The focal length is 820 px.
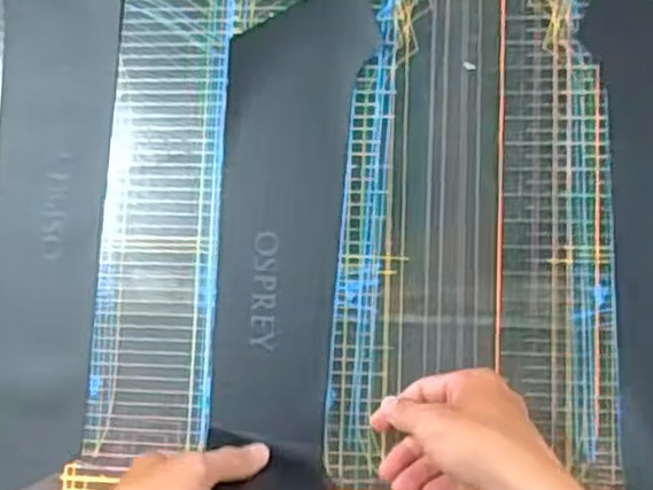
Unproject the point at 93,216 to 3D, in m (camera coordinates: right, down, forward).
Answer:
(-0.188, -0.023, 0.652)

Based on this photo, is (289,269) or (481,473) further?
(289,269)

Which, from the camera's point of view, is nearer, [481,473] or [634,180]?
[481,473]

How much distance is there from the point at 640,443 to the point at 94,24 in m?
0.54

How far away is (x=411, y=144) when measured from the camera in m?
0.65

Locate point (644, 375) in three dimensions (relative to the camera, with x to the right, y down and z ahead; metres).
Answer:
(0.233, 0.097, 0.610)

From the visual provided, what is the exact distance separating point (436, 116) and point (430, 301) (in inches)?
5.72

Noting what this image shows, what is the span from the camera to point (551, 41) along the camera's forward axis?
0.66 metres

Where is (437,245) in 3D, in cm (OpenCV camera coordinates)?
(8.5, 0.0, 63.7)

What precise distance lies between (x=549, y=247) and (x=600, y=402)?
0.12 m

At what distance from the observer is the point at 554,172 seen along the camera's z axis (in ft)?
2.10

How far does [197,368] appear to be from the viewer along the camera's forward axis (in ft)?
2.07

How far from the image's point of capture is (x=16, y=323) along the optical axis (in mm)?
639

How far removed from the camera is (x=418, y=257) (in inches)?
25.02

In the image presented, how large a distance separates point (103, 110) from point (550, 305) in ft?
1.25

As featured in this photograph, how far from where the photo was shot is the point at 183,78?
0.67 m

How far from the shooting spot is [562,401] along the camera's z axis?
23.92 inches

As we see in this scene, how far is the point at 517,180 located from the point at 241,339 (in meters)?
0.24

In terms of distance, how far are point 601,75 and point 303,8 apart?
0.24 metres

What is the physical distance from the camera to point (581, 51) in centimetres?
65.4
